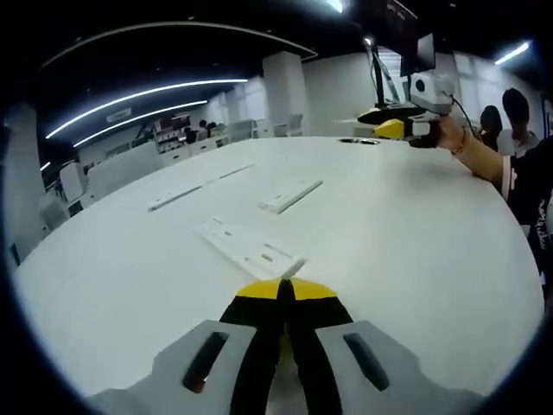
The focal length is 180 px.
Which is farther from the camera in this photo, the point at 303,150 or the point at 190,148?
the point at 190,148

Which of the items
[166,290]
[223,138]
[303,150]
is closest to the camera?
[166,290]

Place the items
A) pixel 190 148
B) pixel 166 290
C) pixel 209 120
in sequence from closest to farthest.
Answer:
pixel 166 290 < pixel 190 148 < pixel 209 120

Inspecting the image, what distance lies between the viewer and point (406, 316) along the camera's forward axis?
73 mm

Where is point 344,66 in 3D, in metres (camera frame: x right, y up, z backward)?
(1.520, 3.419, -3.415)

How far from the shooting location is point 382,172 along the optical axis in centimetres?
28.5

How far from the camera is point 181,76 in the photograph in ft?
9.990

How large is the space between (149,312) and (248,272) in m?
0.093

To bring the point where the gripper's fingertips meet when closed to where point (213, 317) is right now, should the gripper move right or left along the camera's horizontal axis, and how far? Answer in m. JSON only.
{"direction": "left", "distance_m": 0.043}

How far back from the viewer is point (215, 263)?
0.146 meters

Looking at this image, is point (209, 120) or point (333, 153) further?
point (209, 120)

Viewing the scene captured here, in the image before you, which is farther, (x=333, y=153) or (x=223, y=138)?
(x=223, y=138)

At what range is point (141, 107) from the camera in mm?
3168

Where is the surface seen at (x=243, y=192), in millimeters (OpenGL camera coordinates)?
(-65, 17, -288)

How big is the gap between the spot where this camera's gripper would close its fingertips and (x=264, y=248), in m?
0.037

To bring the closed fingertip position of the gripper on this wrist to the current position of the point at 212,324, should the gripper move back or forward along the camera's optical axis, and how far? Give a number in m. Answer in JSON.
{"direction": "back", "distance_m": 0.065}

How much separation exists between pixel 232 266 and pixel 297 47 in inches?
192.52

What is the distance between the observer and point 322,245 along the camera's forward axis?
149mm

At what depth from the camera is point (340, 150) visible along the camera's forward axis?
47.6 centimetres

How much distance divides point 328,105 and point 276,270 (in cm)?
486.5

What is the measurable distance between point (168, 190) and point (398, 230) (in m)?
0.456

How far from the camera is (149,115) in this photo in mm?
3542

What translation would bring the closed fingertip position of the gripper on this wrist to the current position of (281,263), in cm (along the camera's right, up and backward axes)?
(0.1, 0.3, -1.3)

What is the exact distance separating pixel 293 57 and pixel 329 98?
1.433 metres

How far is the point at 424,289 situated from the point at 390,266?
33 mm

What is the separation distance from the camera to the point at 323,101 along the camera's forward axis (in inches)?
162.90

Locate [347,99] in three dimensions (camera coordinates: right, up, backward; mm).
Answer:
(1578, 2530, -3758)
